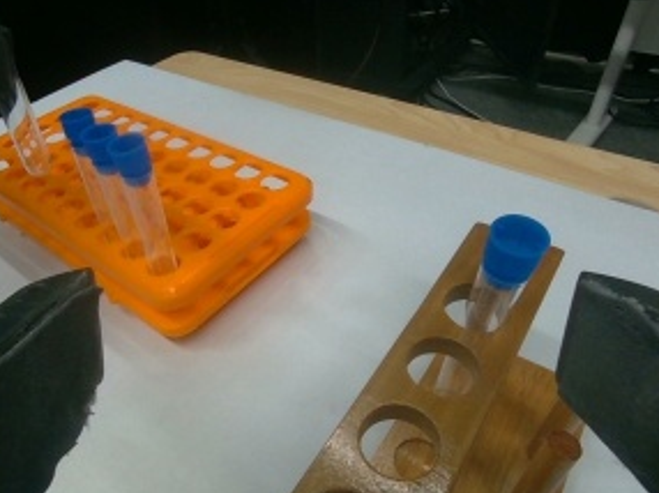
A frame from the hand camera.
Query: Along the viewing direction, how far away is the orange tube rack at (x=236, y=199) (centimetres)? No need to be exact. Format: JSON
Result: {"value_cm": 30}
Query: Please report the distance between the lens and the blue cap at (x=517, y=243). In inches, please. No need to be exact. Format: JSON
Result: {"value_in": 5}
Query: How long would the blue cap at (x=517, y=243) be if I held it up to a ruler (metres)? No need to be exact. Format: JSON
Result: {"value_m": 0.02}
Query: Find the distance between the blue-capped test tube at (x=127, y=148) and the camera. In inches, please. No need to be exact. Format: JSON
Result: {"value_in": 9}
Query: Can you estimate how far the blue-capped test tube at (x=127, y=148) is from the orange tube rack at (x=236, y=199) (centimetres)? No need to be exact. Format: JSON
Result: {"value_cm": 9}
